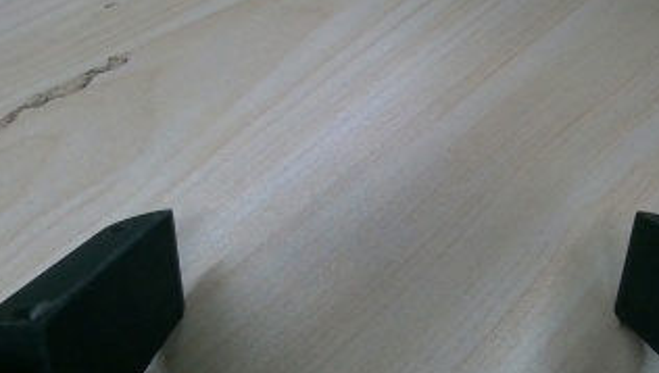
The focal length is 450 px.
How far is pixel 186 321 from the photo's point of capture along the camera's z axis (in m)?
0.102

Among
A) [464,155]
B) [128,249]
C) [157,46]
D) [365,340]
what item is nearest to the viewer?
[128,249]

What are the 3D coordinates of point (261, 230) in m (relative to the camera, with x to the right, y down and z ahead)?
(-0.016, 0.011, 0.111)

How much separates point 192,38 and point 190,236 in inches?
2.58

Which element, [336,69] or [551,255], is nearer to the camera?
[551,255]

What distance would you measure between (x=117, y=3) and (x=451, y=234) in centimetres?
12.8

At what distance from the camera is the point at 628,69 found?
12.9 cm

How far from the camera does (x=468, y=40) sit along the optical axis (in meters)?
0.137

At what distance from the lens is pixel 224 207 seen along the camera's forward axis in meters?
0.115

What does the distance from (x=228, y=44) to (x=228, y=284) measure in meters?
0.075

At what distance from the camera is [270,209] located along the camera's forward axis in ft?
0.373

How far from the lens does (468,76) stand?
0.130 m

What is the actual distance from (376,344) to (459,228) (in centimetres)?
3.4

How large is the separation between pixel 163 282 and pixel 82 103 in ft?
0.252

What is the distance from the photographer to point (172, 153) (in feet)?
0.404

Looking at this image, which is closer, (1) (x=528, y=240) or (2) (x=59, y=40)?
(1) (x=528, y=240)

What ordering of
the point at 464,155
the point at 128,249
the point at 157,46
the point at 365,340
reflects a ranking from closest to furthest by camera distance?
the point at 128,249, the point at 365,340, the point at 464,155, the point at 157,46

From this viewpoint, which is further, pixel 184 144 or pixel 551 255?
pixel 184 144

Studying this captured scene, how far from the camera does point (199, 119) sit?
0.128 metres

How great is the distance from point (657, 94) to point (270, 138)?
0.364ft

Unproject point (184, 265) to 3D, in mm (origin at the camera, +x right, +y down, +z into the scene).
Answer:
(-34, 19, 108)

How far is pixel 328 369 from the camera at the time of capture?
0.096 m

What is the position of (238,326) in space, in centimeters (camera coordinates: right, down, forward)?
(-2.0, 3.1, 10.1)
